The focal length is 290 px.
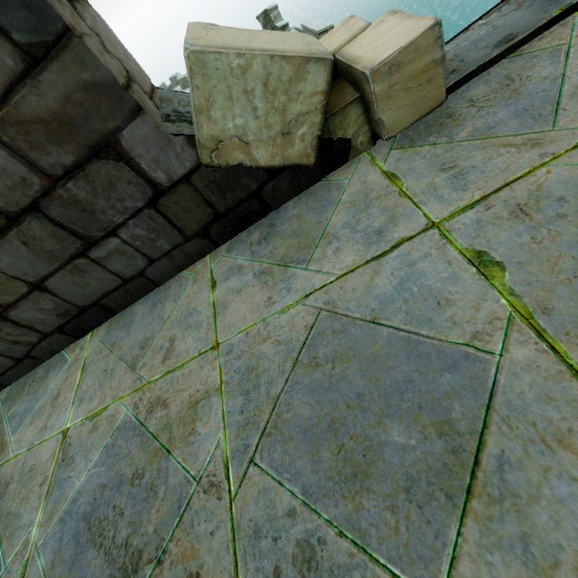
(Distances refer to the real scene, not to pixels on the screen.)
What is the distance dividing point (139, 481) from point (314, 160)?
187 centimetres

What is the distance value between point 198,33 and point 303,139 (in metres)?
0.67

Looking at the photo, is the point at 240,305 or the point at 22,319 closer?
the point at 240,305

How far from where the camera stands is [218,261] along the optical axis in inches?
76.0

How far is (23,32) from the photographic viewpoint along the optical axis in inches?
42.6

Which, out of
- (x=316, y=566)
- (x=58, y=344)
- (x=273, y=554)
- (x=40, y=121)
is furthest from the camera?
(x=58, y=344)

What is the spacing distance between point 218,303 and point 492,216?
1.40 m

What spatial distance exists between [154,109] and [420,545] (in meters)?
2.06

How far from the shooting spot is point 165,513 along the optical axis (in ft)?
3.93

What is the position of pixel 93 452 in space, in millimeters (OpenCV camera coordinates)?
(-1080, 900, 1596)

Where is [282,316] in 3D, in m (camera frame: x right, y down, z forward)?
(-0.03, 0.14, 1.42)

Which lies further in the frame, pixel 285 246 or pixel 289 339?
pixel 285 246

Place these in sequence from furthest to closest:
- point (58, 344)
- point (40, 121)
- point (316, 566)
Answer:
point (58, 344) → point (40, 121) → point (316, 566)

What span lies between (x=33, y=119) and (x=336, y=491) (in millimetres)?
1932

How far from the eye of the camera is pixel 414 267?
3.95 feet

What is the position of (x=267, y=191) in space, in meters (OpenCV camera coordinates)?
(-0.13, -0.61, 1.80)

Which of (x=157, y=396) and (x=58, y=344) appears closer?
(x=157, y=396)

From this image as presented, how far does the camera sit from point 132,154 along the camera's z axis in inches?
57.7

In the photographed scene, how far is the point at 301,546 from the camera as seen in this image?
2.99 feet

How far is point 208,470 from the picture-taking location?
47.3 inches

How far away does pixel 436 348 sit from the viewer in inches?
39.7

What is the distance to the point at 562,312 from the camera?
886mm

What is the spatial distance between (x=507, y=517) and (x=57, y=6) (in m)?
2.23
